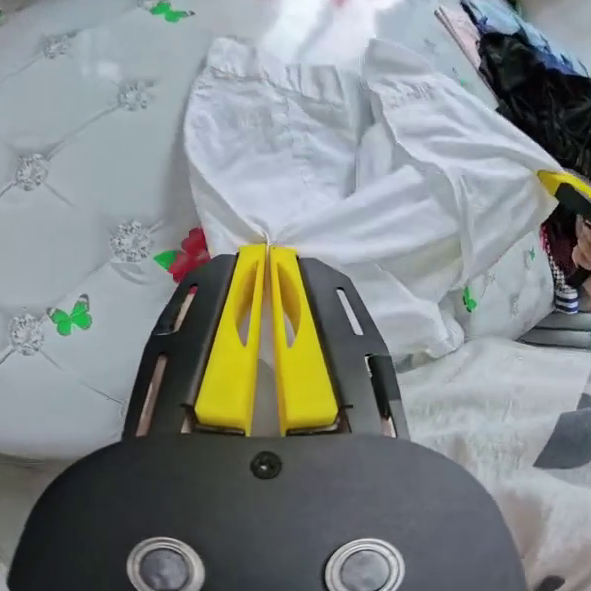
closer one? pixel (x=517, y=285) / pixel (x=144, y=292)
Pixel (x=144, y=292)
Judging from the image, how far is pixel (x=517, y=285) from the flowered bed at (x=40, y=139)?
About 77.4 centimeters
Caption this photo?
Yellow-fingered grippers handling a white garment
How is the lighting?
The scene is brightly lit, with a glare on the shiny cover near the top.
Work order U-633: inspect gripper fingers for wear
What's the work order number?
U-633
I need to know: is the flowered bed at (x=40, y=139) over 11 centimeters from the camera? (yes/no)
Yes
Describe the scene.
A black gripper with yellow fingers holds the edge of a white garment lying on a pale bed cover decorated with butterflies and flowers. Another yellow-tipped tool holds the garment at the right. Dark and patterned fabrics are piled along the right side.
